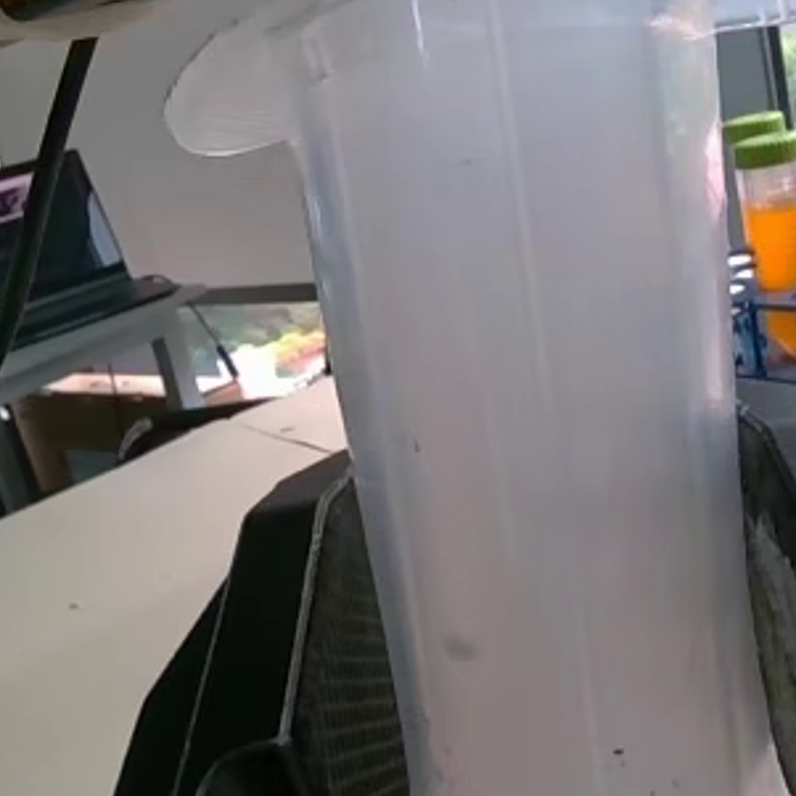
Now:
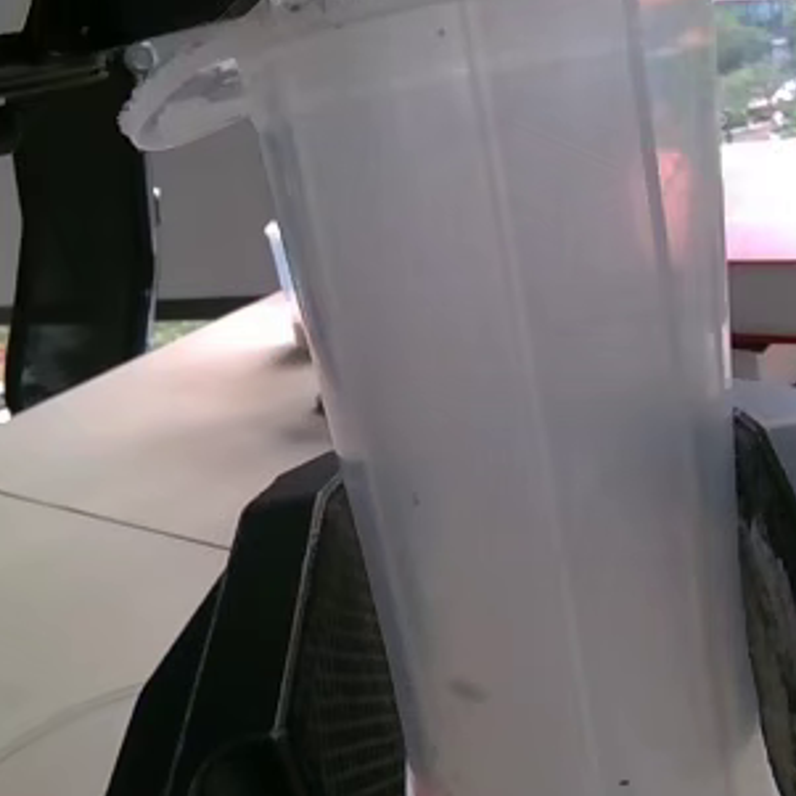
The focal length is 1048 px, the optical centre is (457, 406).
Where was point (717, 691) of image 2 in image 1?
moved
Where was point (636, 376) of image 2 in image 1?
moved
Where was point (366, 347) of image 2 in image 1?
moved
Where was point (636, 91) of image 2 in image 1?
moved
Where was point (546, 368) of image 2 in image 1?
moved
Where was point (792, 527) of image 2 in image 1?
on the gripper
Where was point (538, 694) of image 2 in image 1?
moved
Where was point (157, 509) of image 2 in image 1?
hidden
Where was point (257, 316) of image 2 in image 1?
hidden
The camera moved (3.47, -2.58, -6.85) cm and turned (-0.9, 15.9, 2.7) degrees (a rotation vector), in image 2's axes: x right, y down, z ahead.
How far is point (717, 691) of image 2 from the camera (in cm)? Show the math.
Same point in image 1: it moved, so can't triangulate
Estimated depth ≈ 8.9 cm
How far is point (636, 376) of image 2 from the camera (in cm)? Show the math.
Same point in image 1: it moved, so can't triangulate
Estimated depth ≈ 8.0 cm
